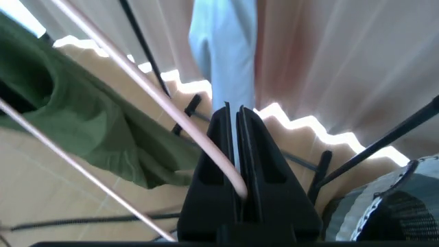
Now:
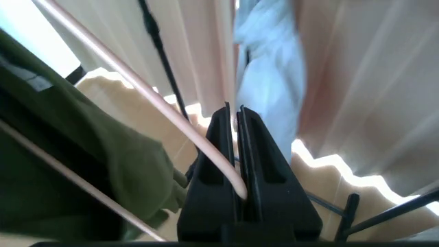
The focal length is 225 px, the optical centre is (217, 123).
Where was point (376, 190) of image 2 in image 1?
[347, 146]
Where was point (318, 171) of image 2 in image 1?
[294, 132]
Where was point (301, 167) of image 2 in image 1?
[278, 130]
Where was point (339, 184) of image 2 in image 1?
[314, 142]
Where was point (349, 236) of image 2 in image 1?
[321, 188]
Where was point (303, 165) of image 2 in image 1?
[280, 128]
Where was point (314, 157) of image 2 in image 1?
[290, 119]
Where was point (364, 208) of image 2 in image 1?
[335, 163]
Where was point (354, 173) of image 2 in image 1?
[327, 132]
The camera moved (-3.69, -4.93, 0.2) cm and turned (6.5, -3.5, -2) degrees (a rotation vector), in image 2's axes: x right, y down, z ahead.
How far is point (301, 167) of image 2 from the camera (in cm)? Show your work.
Match in image 1: (278, 130)
Lens distortion: small
Without the rotation = (278, 130) rotated by (-6.5, 3.5, 2) degrees = (293, 159)
Shift in x = 293 - 301 = -8 px, too small to triangulate
Depth: about 106.6 cm
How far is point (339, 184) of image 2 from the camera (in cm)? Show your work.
Match in image 1: (314, 142)
Lens distortion: small
Without the rotation = (314, 142) rotated by (-6.5, 3.5, 2) degrees = (331, 173)
Shift in y = 173 - 184 = -11 px
Pixels from centre = 173 - 123 = 50 px
Depth = (focal length * move down - pixels from centre * move ahead) / shift = (225 * (-4.93) - 50 * 0.2) / (-11) = (-1109.25 - 10) / (-11) = -1119.25 / (-11) = 101.8 cm
